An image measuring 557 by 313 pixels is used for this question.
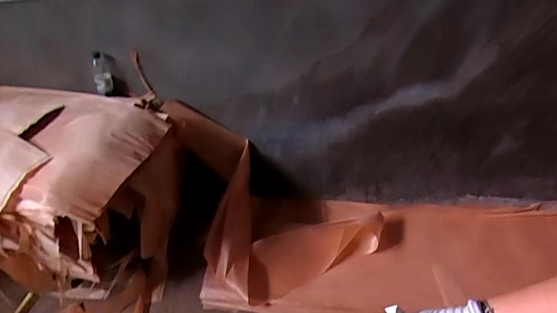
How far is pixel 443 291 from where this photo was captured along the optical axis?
4.515 feet

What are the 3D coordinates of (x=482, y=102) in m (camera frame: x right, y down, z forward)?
(0.734, -0.195, 1.243)

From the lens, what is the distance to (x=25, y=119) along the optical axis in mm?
1226

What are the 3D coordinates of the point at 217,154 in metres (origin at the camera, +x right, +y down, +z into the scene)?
(-0.262, -0.008, 1.512)

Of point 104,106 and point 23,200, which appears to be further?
point 104,106

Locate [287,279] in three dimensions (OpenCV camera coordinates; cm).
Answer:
(3.8, 52.9, 149.7)

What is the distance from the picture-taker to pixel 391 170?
4.923 ft

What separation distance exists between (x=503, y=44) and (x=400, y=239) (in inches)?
33.03

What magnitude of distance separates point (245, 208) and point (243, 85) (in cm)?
54.5

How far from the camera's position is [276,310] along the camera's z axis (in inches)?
52.07

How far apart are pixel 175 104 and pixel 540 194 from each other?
62.23 inches

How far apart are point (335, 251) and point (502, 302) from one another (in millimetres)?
1137

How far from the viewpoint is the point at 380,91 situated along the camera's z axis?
1.386m

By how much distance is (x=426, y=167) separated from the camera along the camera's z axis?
1474mm

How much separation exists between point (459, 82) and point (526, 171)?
53.1 centimetres

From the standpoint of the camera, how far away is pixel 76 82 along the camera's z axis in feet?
5.325

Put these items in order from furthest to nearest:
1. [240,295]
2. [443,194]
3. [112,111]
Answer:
[443,194] > [240,295] > [112,111]

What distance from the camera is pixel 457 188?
5.022ft

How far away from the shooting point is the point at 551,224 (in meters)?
1.452

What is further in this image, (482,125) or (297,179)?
(297,179)

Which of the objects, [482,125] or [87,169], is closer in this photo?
[87,169]

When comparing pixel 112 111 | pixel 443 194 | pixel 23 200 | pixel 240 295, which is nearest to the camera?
pixel 23 200

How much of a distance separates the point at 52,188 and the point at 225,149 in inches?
26.33
